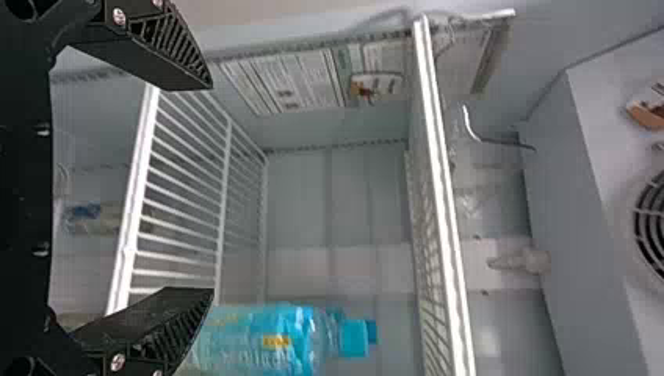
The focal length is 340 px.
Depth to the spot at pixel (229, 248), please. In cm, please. I'd estimate 55 cm.
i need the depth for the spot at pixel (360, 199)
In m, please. The depth is 0.65 m.
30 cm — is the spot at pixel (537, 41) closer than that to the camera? No
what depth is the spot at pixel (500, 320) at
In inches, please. Roughly 22 in from the viewpoint.
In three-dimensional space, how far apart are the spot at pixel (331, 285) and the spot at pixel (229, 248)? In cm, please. I get 19 cm.
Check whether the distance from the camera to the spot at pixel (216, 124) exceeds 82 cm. No
